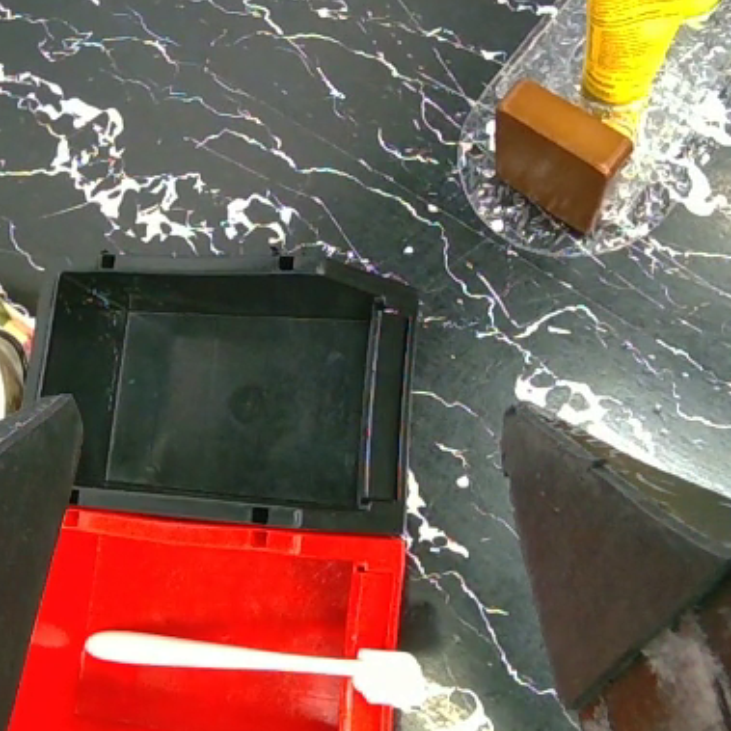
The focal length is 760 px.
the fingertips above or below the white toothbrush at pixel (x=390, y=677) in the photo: above
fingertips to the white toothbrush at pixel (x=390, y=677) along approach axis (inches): 0.3
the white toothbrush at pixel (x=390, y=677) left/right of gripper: right
